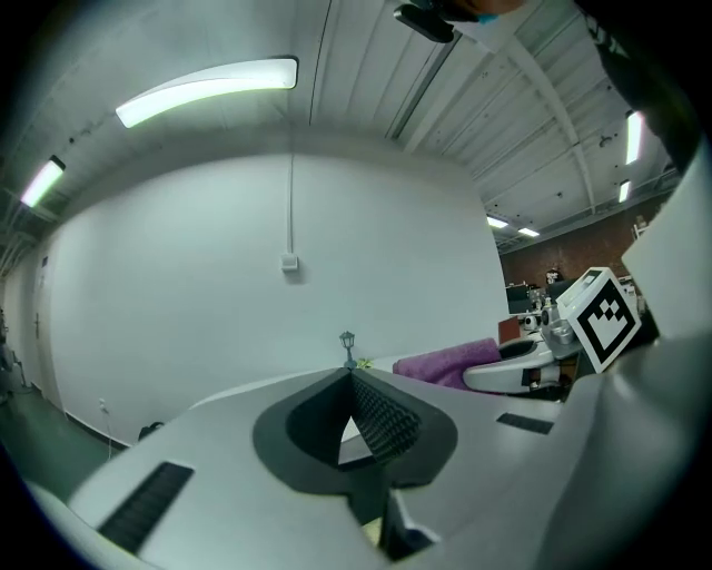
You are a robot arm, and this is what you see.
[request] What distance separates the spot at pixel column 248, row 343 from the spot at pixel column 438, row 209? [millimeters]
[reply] 1610 millimeters
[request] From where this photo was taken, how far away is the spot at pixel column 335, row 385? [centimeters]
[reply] 8.9 centimeters
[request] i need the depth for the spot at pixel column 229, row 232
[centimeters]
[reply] 80.8 centimeters
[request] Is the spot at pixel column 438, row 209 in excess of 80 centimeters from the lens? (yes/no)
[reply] yes
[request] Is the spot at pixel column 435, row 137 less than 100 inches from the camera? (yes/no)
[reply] yes
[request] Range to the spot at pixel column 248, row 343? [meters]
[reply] 0.754 meters
